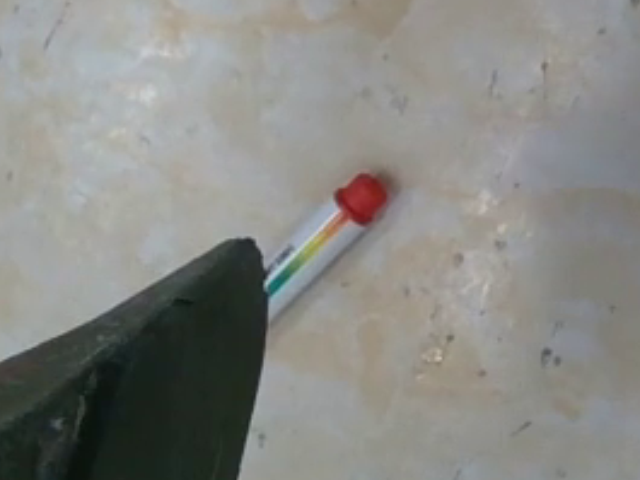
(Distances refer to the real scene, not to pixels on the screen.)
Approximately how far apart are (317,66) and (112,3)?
0.05 metres

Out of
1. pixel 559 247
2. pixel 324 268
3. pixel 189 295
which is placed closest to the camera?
pixel 189 295

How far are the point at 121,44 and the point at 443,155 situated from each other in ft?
0.27

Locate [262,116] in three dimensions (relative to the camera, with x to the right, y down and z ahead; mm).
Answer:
(-12, -29, 249)

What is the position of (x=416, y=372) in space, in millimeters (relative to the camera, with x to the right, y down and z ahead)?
(23, 30, 245)

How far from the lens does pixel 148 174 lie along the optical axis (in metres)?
0.26

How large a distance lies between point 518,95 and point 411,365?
67 mm

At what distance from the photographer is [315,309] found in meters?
0.25

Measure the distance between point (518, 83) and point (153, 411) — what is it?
0.448 ft

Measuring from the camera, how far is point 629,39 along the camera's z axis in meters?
0.21

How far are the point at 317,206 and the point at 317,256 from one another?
0.51 inches

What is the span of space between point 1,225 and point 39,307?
0.02 metres

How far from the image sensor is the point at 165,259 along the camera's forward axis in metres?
0.27

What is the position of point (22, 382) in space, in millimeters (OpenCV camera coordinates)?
(-24, 12, 98)

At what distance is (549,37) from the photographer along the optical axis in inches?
8.61

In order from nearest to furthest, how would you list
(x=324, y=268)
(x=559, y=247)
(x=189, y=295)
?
(x=189, y=295) → (x=559, y=247) → (x=324, y=268)

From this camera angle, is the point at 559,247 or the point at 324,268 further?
the point at 324,268

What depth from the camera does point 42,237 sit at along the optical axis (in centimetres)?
27.8

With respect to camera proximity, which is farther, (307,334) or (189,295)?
(307,334)

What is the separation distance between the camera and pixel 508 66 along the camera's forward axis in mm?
223

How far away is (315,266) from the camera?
0.795 ft

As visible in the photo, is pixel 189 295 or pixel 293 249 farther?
pixel 293 249

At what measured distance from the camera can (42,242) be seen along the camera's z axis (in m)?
0.28
